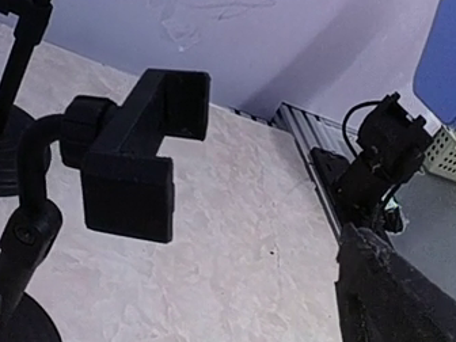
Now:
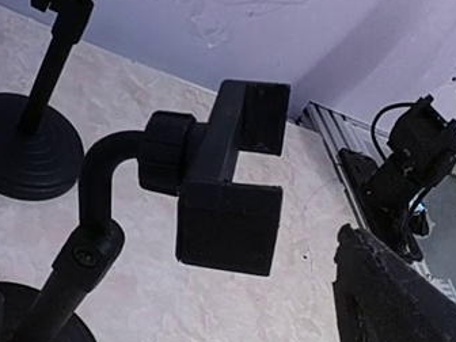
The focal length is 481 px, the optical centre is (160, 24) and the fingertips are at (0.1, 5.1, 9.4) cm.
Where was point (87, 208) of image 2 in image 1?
[24, 187]
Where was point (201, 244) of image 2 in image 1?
[103, 211]
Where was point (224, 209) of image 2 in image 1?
[118, 177]
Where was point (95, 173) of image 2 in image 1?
[28, 153]
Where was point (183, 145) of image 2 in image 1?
[98, 125]
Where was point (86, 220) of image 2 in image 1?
[24, 200]
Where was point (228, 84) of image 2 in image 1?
[150, 73]
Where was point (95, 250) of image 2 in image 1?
[33, 228]
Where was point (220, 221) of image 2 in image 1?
[117, 189]
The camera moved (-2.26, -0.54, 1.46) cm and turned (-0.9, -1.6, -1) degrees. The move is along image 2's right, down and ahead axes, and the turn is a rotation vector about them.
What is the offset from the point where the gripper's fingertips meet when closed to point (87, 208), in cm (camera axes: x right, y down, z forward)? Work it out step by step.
Same point in image 1: (24, 187)
Lens distortion: too large to triangulate
Depth ≈ 15.8 cm
Right of the camera ≈ -2.5 cm
Down from the camera ≈ 6.4 cm
From the fingertips = (right, down, depth) - fingertips = (-2.5, 6.4, 15.8) - (0.1, 5.1, 9.4) = (-2.6, 1.3, 6.4) cm
If I closed now, would that point be between the fingertips? no
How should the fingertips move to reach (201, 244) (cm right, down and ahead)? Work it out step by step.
Same point in image 1: (103, 211)
Lens distortion: too large to triangulate
Depth ≈ 10.9 cm
Right of the camera ≈ 1.0 cm
Down from the camera ≈ 5.4 cm
From the fingertips = (right, down, depth) - fingertips = (1.0, 5.4, 10.9) - (0.1, 5.1, 9.4) = (0.9, 0.3, 1.5) cm
If I closed now, would that point be between the fingertips? maybe
